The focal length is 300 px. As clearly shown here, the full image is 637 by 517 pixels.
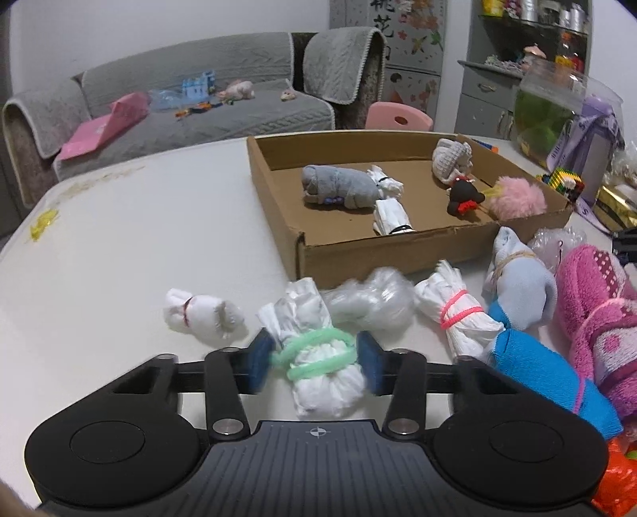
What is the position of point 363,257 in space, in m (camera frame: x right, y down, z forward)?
(0.028, -0.008, 0.176)

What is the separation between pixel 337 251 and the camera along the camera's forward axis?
0.555 feet

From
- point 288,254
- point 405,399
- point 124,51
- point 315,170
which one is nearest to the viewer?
point 405,399

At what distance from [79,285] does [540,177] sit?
0.66 meters

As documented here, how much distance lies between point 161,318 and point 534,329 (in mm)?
271

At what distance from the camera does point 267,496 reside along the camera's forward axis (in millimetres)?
40

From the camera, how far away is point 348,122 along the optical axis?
1108mm

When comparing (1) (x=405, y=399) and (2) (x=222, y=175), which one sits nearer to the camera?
(1) (x=405, y=399)

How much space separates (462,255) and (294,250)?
127mm

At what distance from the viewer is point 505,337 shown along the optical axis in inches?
5.07

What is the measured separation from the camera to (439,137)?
39.1 centimetres

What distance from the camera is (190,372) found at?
0.09 metres

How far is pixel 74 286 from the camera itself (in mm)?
197

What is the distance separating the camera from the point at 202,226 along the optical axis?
0.26m

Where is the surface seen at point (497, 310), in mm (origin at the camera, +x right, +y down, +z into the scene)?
(111, 24, 159)

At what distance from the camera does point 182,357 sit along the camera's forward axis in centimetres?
16.0

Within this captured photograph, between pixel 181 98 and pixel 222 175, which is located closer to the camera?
pixel 222 175

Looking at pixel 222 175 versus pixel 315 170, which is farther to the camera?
pixel 222 175

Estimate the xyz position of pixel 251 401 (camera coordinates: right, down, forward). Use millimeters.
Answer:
(-34, 68, 144)

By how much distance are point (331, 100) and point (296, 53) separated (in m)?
0.55

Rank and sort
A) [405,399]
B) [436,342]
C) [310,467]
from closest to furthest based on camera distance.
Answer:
1. [310,467]
2. [405,399]
3. [436,342]

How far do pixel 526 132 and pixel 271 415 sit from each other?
735mm

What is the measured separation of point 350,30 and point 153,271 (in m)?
1.20
